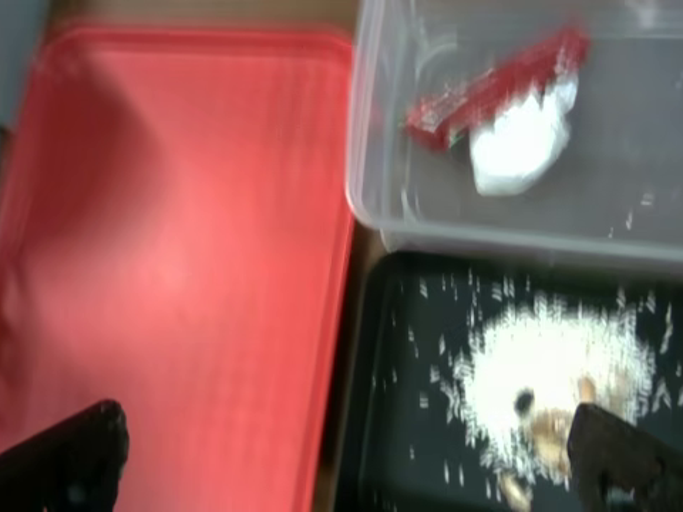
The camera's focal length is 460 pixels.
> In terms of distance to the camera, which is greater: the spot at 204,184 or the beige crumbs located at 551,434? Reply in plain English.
It's the spot at 204,184.
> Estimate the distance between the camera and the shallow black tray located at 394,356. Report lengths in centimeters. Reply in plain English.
The depth is 31.8cm.
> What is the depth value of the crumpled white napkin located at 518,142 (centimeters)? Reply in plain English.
I'd estimate 28.3cm.
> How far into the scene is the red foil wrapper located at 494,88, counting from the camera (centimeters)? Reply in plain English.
That's 30.5cm.
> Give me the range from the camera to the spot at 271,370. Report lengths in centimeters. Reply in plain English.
That's 33.3cm.
